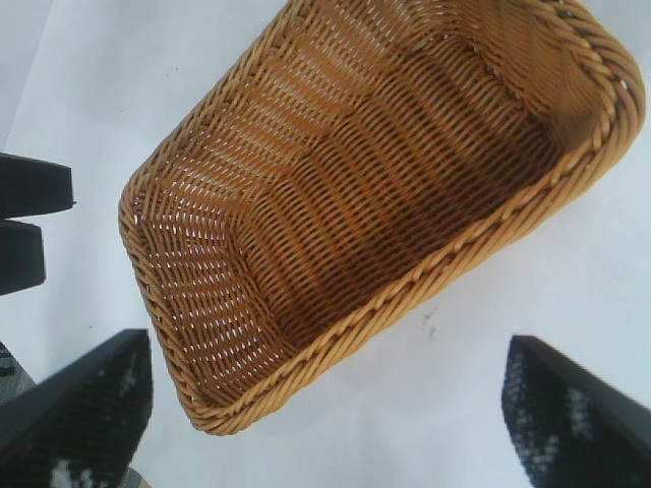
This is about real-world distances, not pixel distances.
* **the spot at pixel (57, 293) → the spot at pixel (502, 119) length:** 0.449 meters.
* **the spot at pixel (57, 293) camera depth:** 0.526 meters.
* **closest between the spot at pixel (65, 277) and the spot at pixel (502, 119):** The spot at pixel (502, 119).
